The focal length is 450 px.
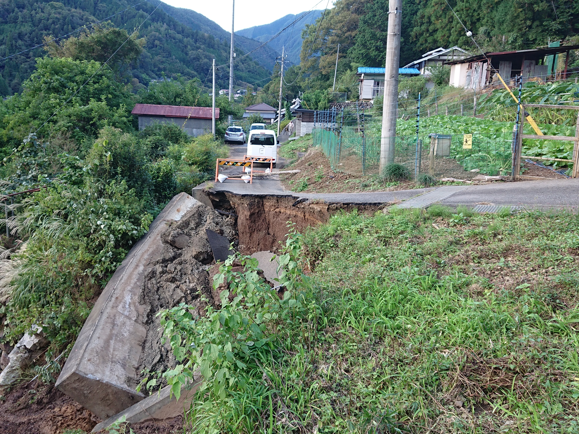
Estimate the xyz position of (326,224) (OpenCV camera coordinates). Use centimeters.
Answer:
(69, 13, 853)

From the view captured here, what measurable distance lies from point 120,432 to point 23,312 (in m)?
4.09

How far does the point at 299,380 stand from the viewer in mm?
3896

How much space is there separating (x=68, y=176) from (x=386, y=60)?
836cm

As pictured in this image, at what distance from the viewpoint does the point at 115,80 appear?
1269 inches

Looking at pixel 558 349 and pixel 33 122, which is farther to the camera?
pixel 33 122

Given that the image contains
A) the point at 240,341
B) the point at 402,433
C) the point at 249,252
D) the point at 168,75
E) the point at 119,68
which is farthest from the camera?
the point at 168,75

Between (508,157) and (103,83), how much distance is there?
24.5 meters

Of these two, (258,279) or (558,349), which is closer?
(558,349)

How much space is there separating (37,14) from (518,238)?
2619 inches

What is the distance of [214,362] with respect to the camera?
4001mm

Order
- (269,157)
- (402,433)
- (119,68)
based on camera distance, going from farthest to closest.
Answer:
(119,68), (269,157), (402,433)

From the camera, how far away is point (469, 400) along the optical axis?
11.9ft

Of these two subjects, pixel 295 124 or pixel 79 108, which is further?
pixel 295 124

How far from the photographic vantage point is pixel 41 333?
24.0 feet

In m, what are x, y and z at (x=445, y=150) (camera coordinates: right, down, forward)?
(4.51, -1.92, 13.41)

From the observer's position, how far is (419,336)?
4.22 meters

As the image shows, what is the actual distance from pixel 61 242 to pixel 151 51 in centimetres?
7714

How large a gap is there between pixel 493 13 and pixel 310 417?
45852 millimetres

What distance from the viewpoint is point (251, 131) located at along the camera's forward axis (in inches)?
909

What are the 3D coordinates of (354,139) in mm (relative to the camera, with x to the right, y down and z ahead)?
(2208, -2654, 15655)

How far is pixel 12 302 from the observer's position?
7691mm

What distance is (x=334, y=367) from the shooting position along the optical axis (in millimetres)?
4021
